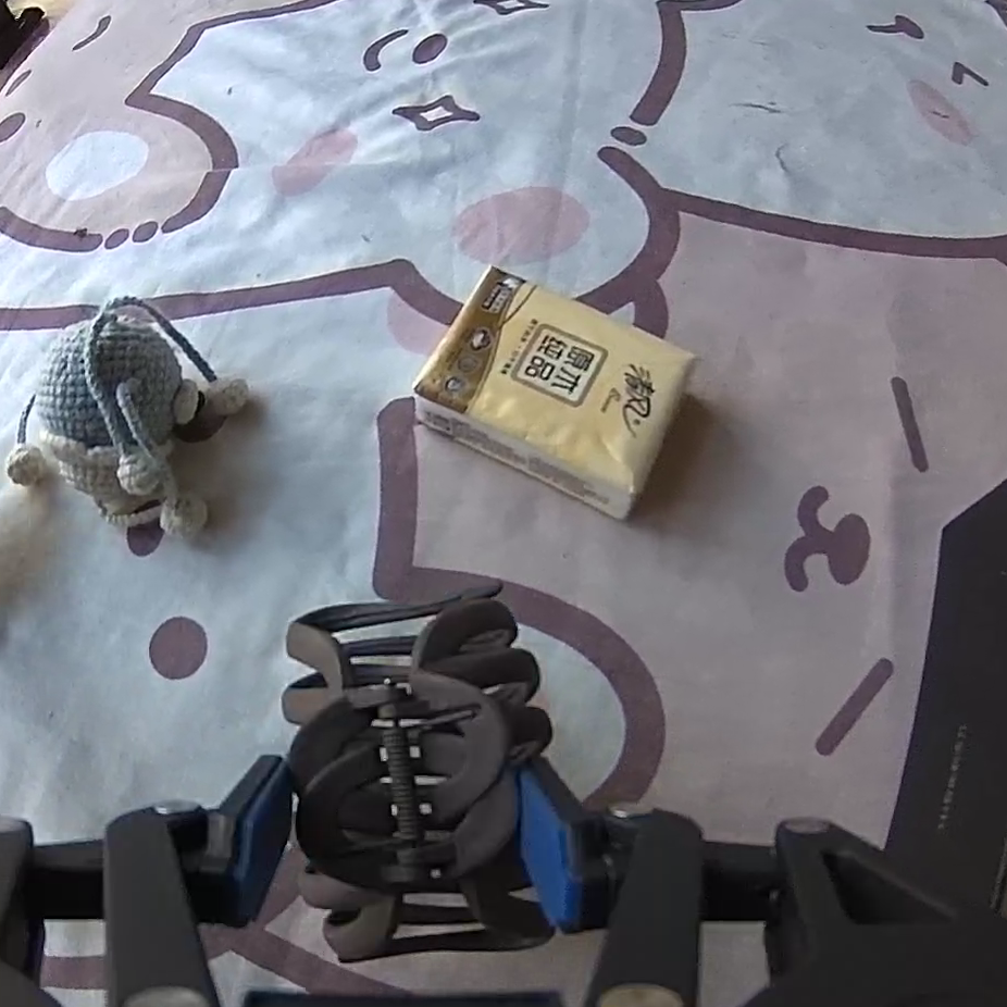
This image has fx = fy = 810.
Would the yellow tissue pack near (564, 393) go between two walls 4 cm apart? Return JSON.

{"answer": false}

